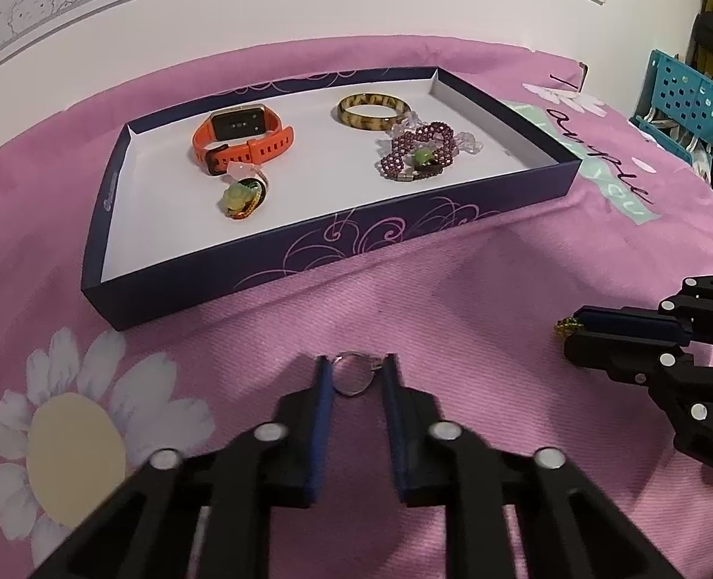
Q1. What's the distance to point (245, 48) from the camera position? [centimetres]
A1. Approximately 29.1 centimeters.

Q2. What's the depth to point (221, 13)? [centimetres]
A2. Approximately 25.1 centimeters.

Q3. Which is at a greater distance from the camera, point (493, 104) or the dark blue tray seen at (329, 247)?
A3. Point (493, 104).

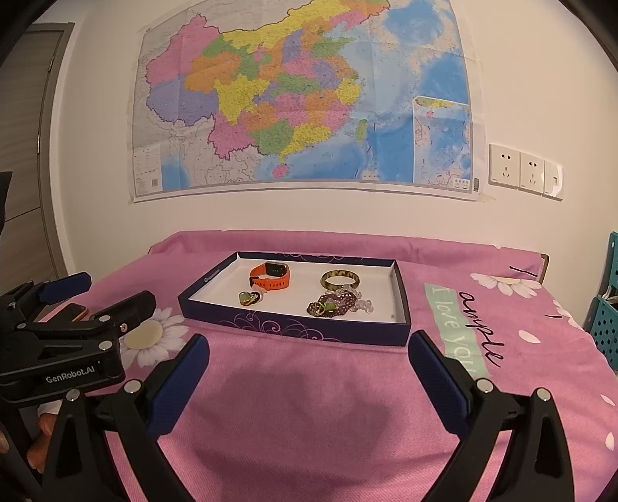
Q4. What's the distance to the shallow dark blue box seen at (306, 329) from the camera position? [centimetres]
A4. Approximately 26.2 centimeters.

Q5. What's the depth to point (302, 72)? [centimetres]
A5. Approximately 42.0 centimeters.

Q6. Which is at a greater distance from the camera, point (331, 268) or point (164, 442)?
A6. Point (331, 268).

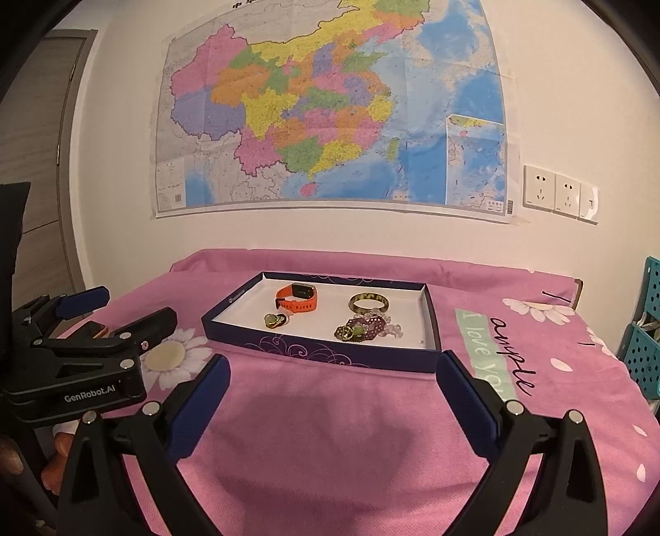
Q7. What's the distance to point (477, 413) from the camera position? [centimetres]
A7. Approximately 6.7 centimeters.

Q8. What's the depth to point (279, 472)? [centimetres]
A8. Approximately 15.0 centimeters.

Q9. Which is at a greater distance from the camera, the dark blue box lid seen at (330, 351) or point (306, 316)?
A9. Point (306, 316).

